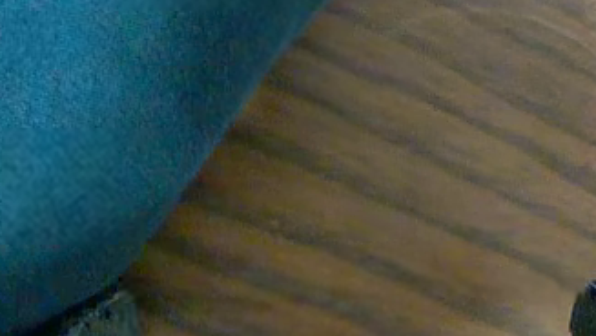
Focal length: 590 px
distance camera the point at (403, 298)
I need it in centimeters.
11.3 cm
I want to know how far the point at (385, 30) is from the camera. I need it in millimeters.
111 mm
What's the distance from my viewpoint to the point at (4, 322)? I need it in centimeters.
8.6 cm
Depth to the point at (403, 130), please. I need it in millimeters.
112 mm
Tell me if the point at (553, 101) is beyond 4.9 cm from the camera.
yes
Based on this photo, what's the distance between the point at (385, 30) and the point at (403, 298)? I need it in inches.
2.0 in
